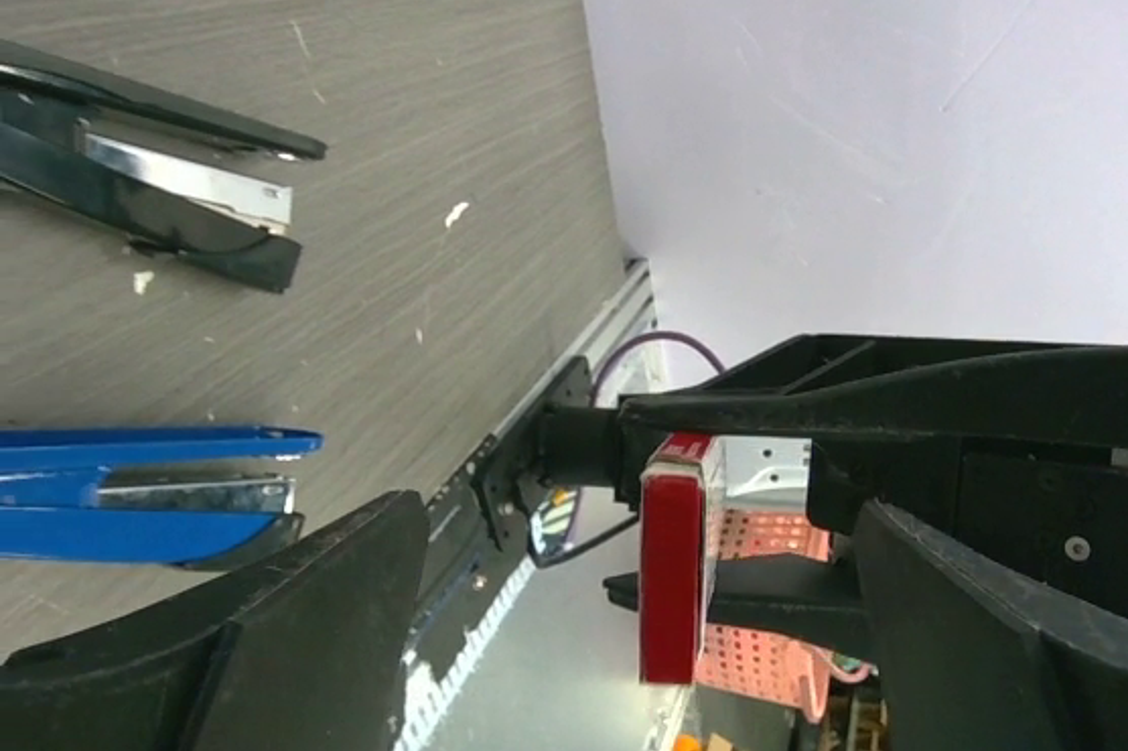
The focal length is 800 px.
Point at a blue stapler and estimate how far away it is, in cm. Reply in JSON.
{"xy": [102, 494], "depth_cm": 27.1}
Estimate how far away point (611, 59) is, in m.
0.759
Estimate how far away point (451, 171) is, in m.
0.514
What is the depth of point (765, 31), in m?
0.715
